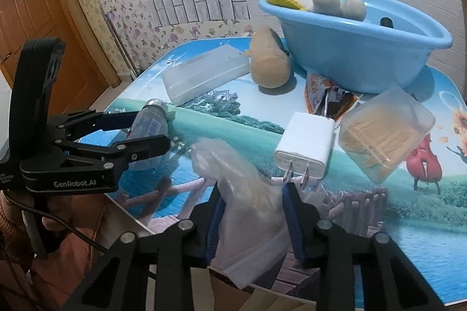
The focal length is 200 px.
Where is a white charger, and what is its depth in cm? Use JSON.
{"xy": [302, 151], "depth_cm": 13.3}
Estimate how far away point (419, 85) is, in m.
0.199
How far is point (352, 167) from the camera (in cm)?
14.5
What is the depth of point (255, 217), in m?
0.099
